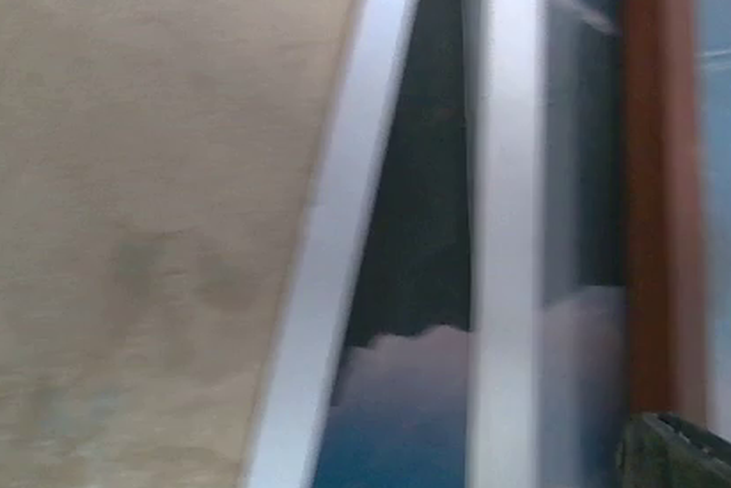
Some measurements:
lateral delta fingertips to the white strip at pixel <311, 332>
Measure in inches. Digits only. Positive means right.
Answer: 0.1
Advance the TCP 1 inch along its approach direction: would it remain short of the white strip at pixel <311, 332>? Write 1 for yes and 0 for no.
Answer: 1
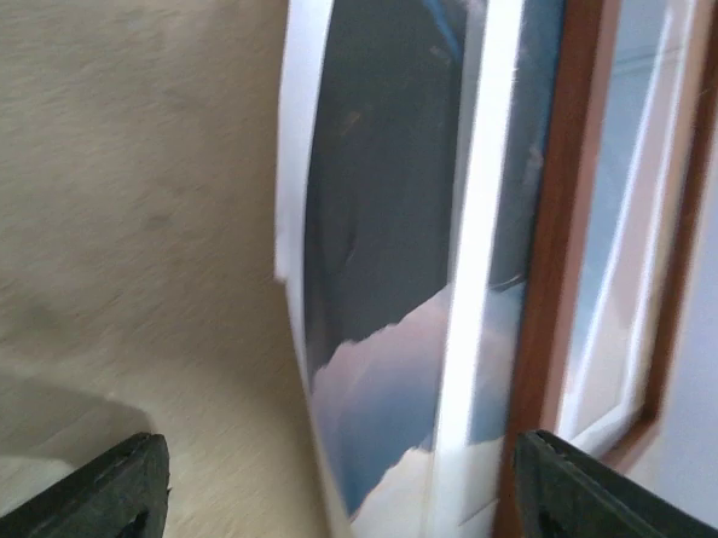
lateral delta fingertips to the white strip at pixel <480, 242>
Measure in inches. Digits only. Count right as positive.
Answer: 2.1
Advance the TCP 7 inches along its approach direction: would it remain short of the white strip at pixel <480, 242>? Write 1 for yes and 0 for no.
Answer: 0
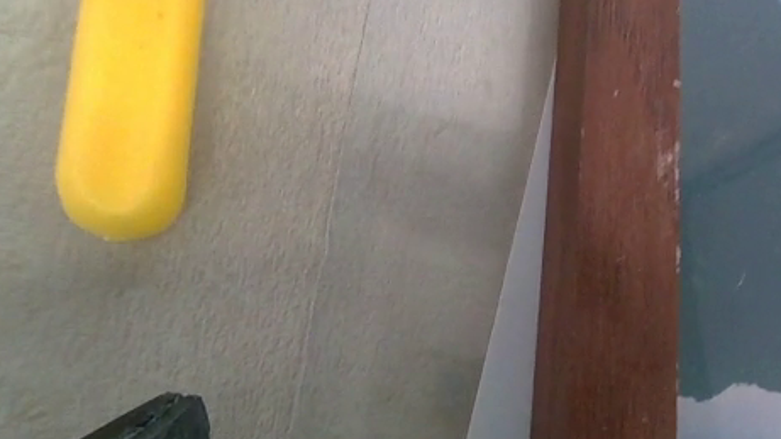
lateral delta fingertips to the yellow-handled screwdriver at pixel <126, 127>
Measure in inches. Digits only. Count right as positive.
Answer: -2.1
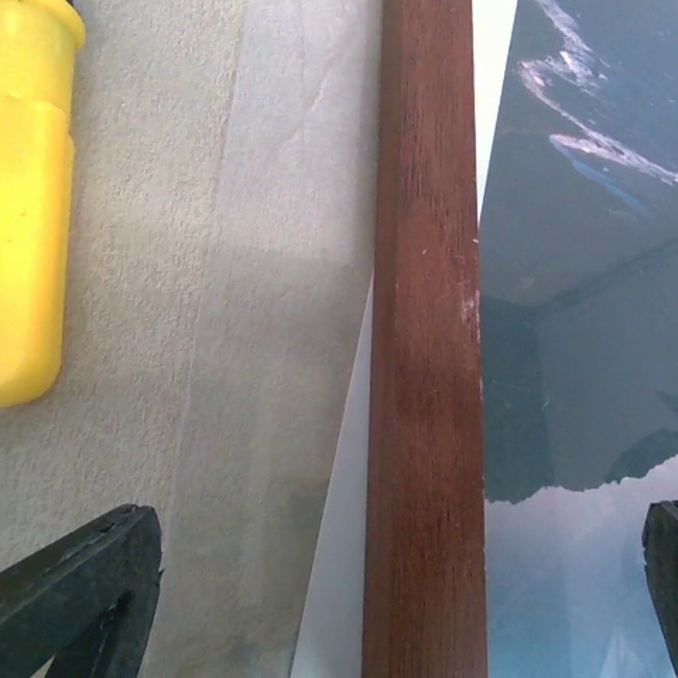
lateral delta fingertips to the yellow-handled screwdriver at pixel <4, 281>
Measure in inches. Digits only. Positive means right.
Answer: -2.7
